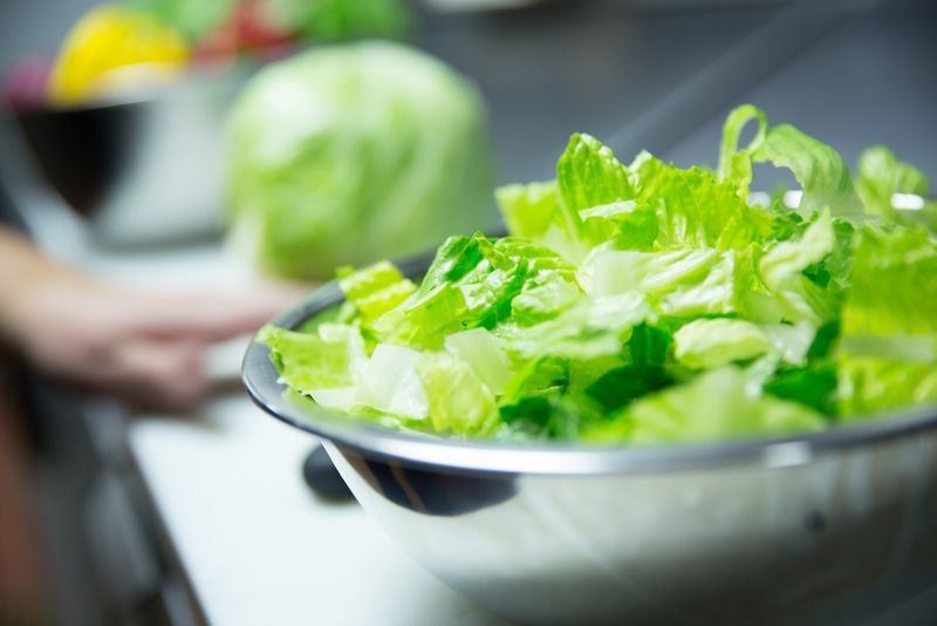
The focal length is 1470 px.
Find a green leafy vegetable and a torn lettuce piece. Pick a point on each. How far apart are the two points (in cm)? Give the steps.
Green leafy vegetable: pixel (354, 158), depth ≈ 88.5 cm
Torn lettuce piece: pixel (705, 413), depth ≈ 46.0 cm
Gap in the image plane ≈ 19.0 cm
Depth gap = 88.5 - 46.0 = 42.5 cm
Distance = √(gap in the image plane² + depth gap²) = √(19.0² + 42.5²) = 46.6 cm
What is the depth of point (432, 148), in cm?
90.6
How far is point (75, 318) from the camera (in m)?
0.80
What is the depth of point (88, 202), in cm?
106.1
